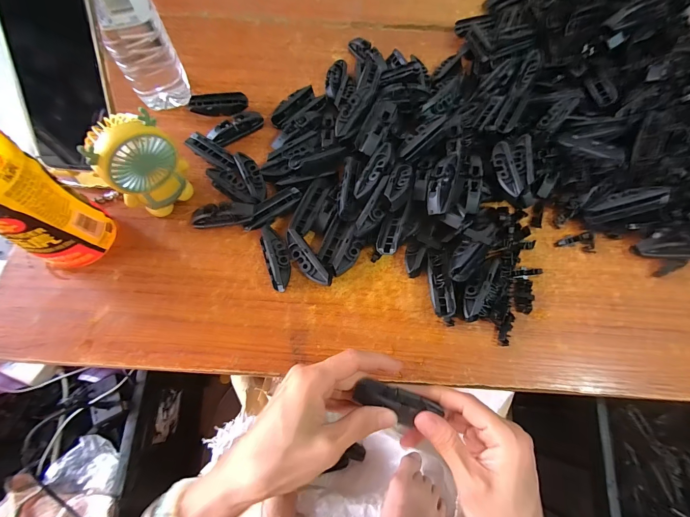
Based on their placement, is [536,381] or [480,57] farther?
[480,57]

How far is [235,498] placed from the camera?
0.634 ft

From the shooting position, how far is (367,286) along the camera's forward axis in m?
0.329

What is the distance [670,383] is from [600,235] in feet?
0.507

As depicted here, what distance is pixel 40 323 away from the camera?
0.307 metres

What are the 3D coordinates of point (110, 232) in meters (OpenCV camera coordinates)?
(-0.246, -0.027, 0.333)

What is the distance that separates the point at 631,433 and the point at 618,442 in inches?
1.27

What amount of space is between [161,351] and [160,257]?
0.100 meters

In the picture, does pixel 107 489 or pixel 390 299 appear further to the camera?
pixel 107 489

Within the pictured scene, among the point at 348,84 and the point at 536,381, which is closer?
the point at 536,381

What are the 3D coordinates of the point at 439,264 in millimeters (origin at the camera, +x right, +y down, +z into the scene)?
(95, 6, 318)

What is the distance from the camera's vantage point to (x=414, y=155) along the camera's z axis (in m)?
0.354

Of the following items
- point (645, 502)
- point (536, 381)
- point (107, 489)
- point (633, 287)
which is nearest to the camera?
point (536, 381)

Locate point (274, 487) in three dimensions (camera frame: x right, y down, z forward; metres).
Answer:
(-0.043, 0.140, 0.193)

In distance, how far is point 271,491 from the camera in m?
0.193

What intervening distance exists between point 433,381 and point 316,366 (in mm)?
131

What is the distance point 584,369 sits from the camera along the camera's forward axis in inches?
11.85

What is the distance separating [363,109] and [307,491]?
516 mm

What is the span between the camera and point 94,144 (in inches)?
10.32

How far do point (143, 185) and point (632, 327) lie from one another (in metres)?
0.499

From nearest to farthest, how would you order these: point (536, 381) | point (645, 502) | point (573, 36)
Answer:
1. point (536, 381)
2. point (573, 36)
3. point (645, 502)

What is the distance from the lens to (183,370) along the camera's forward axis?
29.5 cm

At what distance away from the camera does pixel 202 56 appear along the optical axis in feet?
1.487
